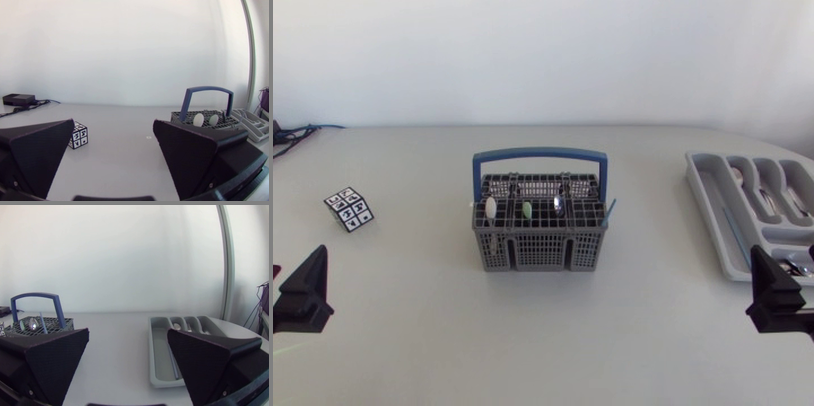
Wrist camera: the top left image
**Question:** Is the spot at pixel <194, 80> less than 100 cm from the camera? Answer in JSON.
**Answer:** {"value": true}

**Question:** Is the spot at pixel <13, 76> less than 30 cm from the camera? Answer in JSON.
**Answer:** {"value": false}

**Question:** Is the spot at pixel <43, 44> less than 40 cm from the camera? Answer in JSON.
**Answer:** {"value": false}

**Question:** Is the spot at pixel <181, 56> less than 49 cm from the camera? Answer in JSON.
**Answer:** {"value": false}

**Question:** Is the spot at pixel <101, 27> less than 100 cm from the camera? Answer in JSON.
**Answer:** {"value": true}

